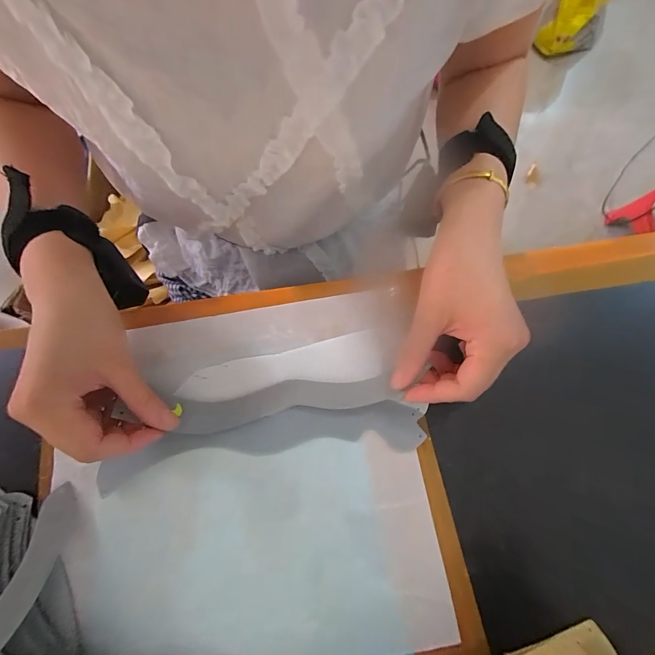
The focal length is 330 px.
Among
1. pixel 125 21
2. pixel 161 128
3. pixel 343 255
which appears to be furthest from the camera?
pixel 343 255

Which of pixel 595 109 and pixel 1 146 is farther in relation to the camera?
pixel 595 109

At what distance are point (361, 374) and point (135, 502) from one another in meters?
0.189

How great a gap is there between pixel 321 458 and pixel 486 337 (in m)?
0.147

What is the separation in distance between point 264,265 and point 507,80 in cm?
28.8

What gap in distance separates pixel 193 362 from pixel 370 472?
0.166m

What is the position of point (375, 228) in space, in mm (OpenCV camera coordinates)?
(58, -119, 395)

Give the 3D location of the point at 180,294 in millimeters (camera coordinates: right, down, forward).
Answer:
(-216, -49, 482)

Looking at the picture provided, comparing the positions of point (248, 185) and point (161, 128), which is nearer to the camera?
point (161, 128)

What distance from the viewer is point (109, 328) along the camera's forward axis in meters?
0.224

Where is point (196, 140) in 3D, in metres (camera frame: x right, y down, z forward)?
(-0.084, -0.120, 0.210)

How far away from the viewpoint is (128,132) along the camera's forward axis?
0.198m

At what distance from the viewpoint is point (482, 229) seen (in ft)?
0.729

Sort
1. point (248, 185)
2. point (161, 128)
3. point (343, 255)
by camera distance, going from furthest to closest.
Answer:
point (343, 255) > point (248, 185) > point (161, 128)

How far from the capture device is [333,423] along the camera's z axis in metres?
0.252

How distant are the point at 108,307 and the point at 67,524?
156 mm

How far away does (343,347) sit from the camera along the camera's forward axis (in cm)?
26.9

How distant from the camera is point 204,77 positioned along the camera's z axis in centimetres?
18.0

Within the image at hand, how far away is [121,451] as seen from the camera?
0.209 m

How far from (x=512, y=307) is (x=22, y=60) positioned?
313mm

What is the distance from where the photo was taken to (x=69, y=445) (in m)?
0.186

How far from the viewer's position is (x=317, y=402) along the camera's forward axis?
25.2 cm

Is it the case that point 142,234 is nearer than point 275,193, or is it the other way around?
point 275,193
